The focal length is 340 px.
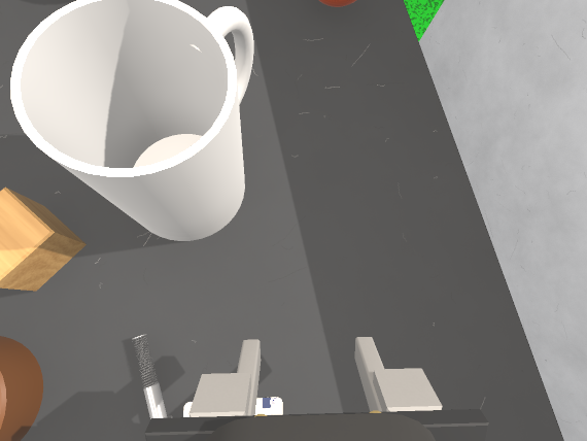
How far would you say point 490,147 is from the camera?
51.9cm

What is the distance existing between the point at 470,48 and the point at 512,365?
490 millimetres

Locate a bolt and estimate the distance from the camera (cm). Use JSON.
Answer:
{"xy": [149, 380], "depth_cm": 18.0}

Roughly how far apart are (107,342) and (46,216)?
76 mm

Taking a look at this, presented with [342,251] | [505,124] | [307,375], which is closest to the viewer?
[307,375]

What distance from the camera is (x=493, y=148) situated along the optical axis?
1.683ft

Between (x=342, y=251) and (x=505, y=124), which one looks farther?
(x=505, y=124)

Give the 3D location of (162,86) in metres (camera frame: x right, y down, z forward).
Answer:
(-0.067, -0.069, 0.174)

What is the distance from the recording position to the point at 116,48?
144 mm

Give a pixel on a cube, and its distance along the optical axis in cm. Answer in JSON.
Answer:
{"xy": [16, 242], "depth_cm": 16.4}

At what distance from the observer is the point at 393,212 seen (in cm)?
22.8

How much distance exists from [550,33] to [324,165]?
1.220 ft

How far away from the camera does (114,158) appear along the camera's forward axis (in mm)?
187

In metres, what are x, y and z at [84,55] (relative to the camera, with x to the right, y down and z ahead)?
(-0.084, -0.067, 0.137)

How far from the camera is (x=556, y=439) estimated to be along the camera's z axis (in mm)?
203

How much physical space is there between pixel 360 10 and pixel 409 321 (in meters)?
0.24

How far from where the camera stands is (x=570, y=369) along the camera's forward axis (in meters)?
0.46

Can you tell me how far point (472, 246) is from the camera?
228 millimetres

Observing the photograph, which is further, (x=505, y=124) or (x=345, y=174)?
(x=505, y=124)

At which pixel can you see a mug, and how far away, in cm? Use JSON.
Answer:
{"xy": [141, 105], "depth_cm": 18.2}
